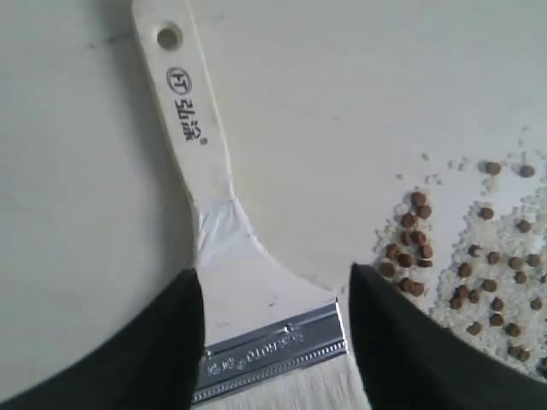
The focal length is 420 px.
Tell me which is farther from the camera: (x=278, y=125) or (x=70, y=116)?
(x=278, y=125)

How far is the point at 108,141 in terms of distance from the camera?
0.185 metres

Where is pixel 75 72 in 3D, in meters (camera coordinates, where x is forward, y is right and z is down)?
(0.180, -0.083, -0.048)

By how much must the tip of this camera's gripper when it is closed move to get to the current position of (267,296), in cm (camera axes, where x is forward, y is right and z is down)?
(7.9, -0.4, 2.0)

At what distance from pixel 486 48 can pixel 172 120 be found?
16.8 centimetres

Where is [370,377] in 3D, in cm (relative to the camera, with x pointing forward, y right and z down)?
(10.2, 2.4, 4.6)

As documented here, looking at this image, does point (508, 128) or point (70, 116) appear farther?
point (508, 128)

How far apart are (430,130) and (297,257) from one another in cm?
9.6

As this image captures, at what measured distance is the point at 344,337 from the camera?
0.209m

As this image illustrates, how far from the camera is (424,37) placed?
0.216m

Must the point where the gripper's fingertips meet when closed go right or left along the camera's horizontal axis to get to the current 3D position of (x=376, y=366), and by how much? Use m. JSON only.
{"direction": "right", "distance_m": 0.022}

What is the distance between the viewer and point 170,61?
181 mm

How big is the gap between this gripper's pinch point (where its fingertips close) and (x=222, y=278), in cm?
7.7

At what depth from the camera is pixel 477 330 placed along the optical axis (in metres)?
0.236

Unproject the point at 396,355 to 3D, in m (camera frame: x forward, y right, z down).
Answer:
(0.083, 0.024, 0.033)

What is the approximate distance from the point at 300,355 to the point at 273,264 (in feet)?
0.153

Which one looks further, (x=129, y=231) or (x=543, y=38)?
(x=543, y=38)

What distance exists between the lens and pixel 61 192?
7.20 inches

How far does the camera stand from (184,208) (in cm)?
19.5

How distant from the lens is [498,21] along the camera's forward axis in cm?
22.5

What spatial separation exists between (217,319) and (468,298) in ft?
0.457

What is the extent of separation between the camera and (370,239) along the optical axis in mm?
219

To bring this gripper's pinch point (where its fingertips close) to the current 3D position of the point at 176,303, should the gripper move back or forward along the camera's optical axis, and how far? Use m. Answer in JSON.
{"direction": "back", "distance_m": 0.025}

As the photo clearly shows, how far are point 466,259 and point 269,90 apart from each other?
141 mm

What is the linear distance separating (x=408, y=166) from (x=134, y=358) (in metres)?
0.179
